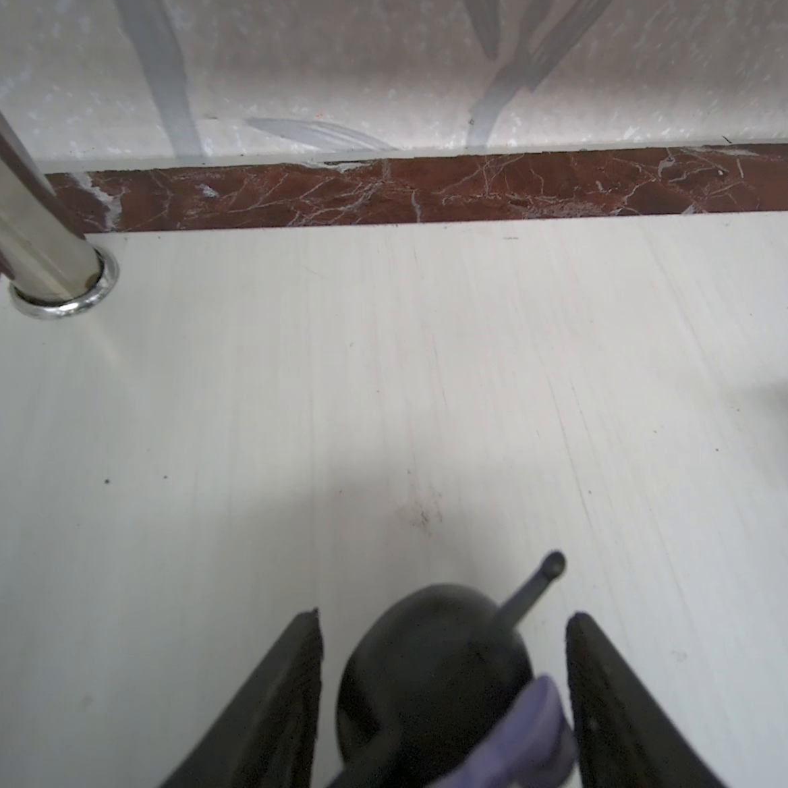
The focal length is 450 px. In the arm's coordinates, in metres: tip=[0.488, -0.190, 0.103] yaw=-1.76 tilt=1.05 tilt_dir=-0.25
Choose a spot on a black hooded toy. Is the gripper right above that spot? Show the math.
Black hooded toy: at (430, 671)
Going straight down, the gripper lands at: (446, 643)
Gap right in the picture ~ -0.005 m
Gap up in the picture ~ -0.006 m
Picture right, in the arm's axes = (cos(yaw), sin(yaw)) = (cos(-1.76), sin(-1.76)) = (-0.188, -0.982)
Picture up, in the arm's axes = (-sin(yaw), cos(yaw)) = (0.982, -0.188)
Move = gap right * picture right + gap up * picture up = -0.005 * (-0.188, -0.982) + (-0.006) * (0.982, -0.188) = (-0.005, 0.006) m
New position = tip + move = (0.488, -0.190) + (-0.005, 0.006) = (0.483, -0.184) m
Length of the move = sqrt((-0.005)**2 + 0.006**2) = 0.008 m
Lined up (within 0.02 m)? 0.008 < 0.02, so yes
